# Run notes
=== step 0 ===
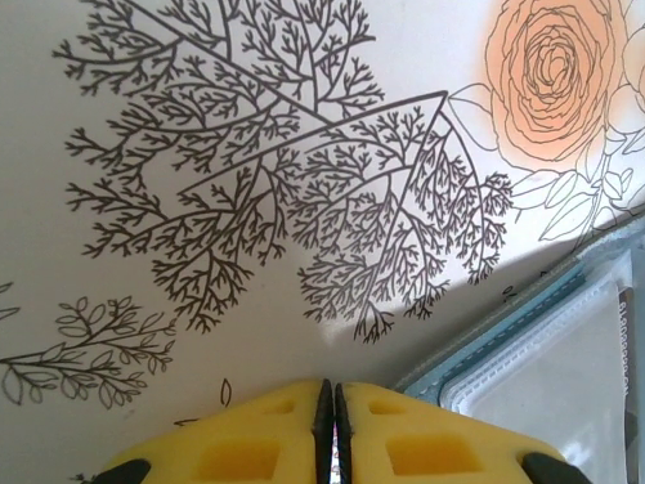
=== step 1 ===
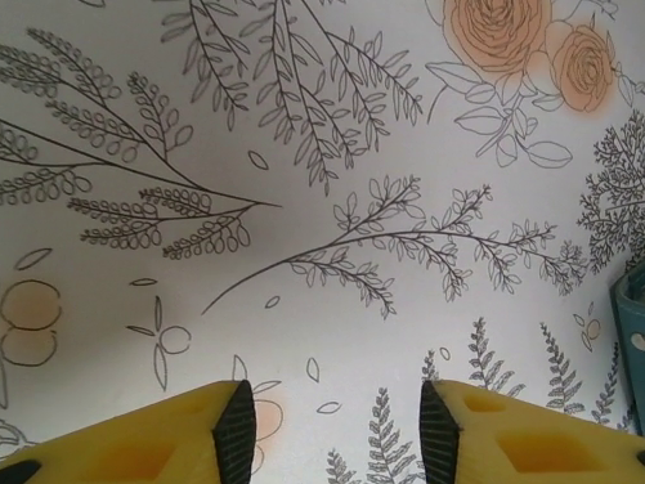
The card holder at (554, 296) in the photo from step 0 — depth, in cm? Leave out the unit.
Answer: 11
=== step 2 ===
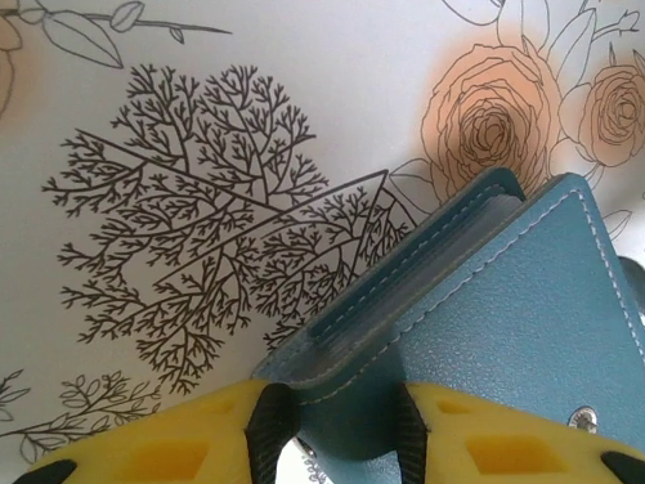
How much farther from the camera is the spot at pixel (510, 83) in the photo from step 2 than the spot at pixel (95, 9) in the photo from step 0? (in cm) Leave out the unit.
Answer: 5
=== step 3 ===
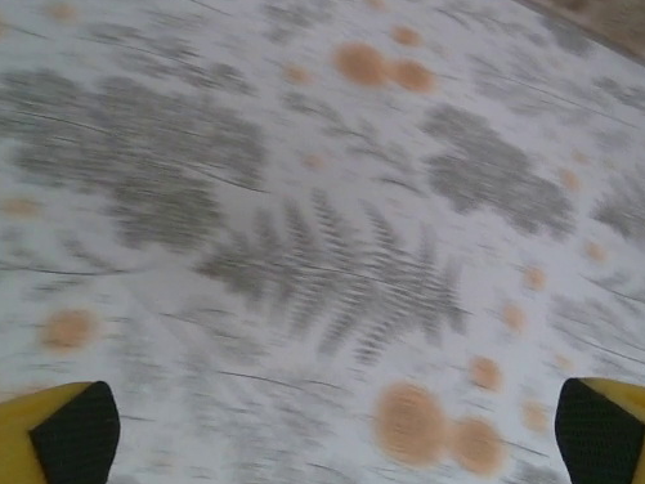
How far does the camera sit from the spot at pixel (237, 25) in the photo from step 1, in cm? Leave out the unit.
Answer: 11
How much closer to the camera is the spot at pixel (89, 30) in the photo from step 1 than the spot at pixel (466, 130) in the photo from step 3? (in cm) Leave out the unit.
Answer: 27
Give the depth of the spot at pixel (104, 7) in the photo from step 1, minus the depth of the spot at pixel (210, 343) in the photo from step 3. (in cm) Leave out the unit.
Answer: -16
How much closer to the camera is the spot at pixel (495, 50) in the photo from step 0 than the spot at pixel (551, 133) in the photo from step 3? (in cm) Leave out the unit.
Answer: 30
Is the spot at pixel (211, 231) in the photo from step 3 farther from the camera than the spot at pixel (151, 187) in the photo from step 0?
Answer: Yep.
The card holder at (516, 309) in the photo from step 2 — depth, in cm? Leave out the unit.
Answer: 10
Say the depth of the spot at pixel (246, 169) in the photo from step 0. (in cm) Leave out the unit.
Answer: 8
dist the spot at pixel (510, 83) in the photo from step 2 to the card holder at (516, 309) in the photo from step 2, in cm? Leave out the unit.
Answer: 5
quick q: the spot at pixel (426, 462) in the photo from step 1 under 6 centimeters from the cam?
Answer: Nope.
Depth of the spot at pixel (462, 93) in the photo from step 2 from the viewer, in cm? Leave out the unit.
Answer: 11
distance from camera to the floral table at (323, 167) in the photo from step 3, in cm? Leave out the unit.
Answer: 31
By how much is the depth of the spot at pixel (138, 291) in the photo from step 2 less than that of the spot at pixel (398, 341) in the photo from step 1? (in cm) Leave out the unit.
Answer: 5
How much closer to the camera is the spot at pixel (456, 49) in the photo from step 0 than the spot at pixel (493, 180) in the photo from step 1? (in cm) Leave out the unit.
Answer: 6
